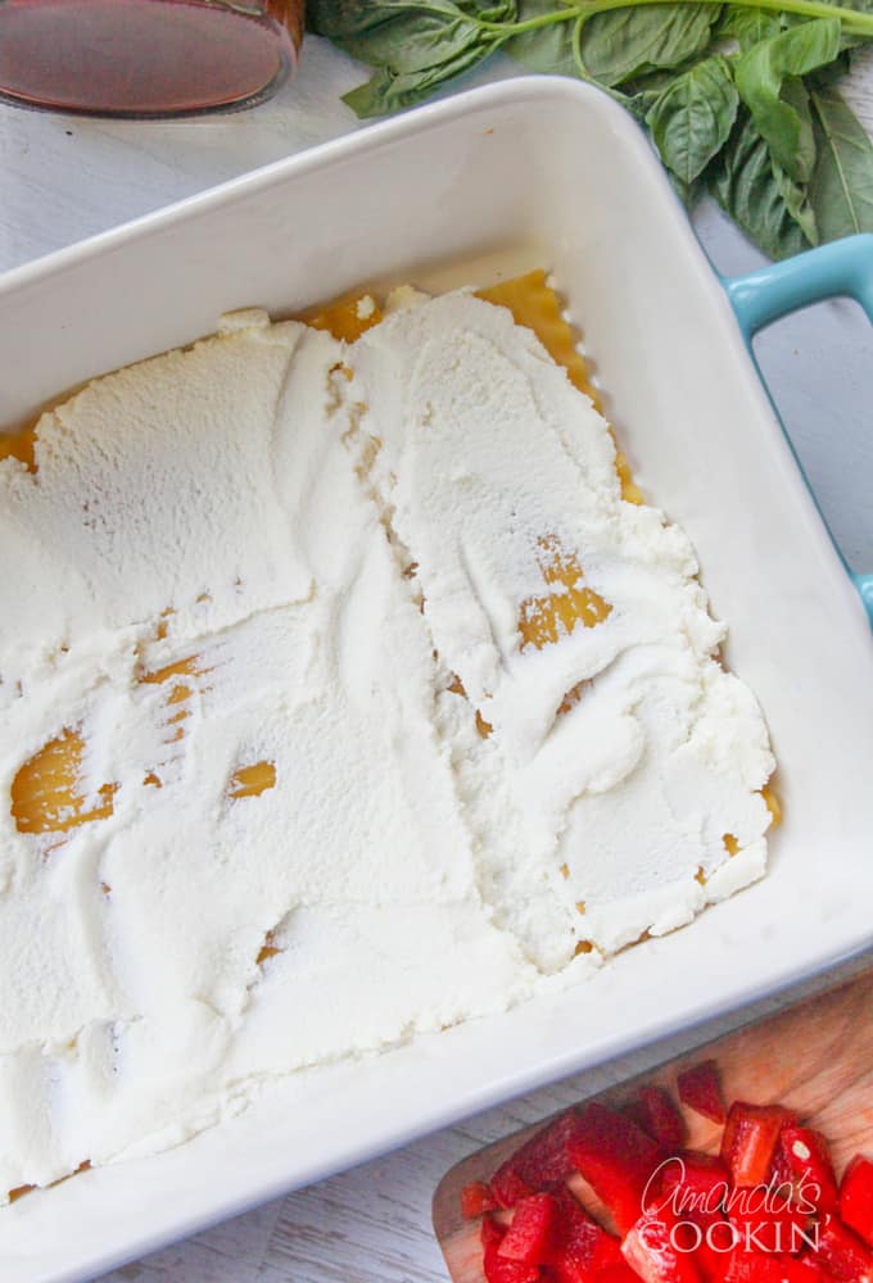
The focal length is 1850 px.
What's the distance to the fresh basil leaf seen at (x=786, y=89) from the camera position in cm?
Answer: 53.8
